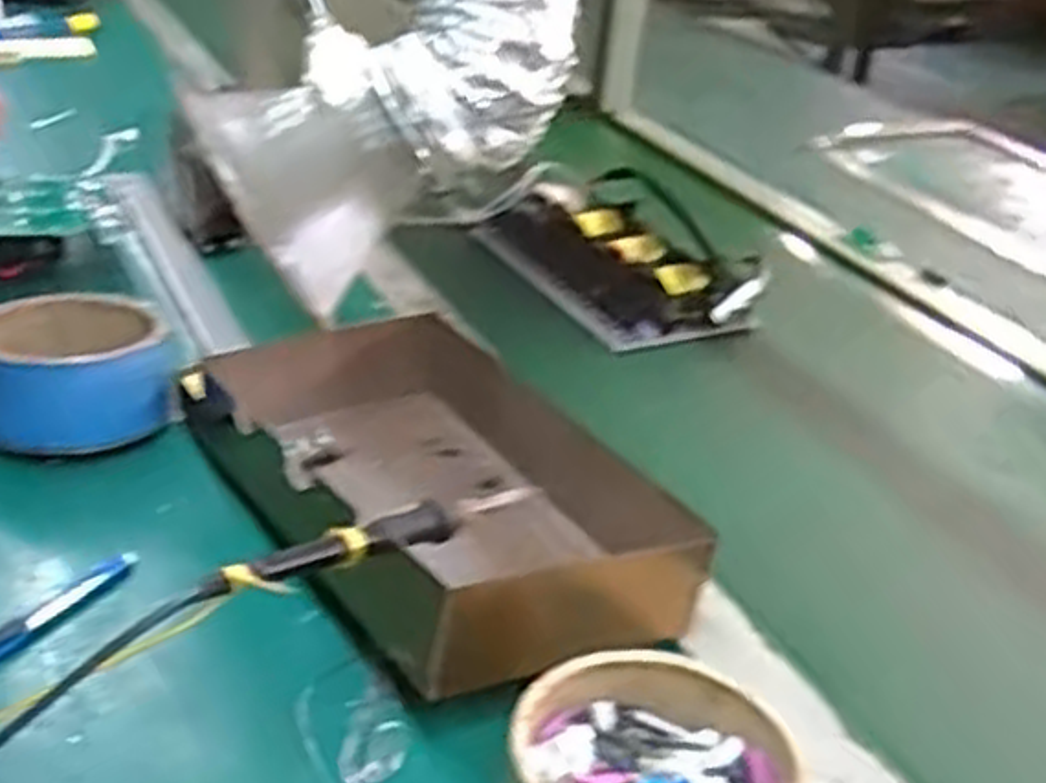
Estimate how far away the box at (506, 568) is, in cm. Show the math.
Edges: (186, 381), (690, 619)
Actual size ~ 30.6 cm
Apparent size = sqrt((690 - 186)**2 + (619 - 381)**2) = 557 px
Focal length ~ 1250 px
Distance = focal length * actual size / apparent size = 1250 * 30.6 / 557 = 68.7 cm
